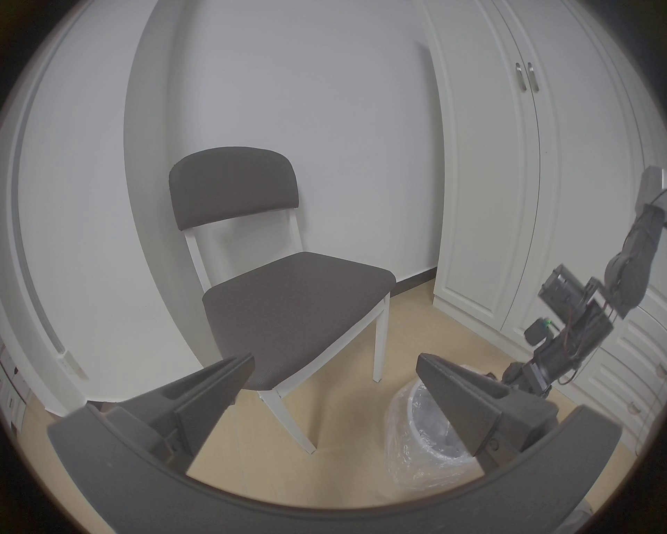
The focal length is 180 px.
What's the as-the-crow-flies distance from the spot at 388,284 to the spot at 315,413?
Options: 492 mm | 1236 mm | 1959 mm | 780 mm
492 mm
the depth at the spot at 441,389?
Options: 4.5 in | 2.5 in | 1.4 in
2.5 in
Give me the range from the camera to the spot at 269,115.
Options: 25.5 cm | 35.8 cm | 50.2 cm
50.2 cm
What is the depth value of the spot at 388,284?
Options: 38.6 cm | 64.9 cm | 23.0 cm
38.6 cm
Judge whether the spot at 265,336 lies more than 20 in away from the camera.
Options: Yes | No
No
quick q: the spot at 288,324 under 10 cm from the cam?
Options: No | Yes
No
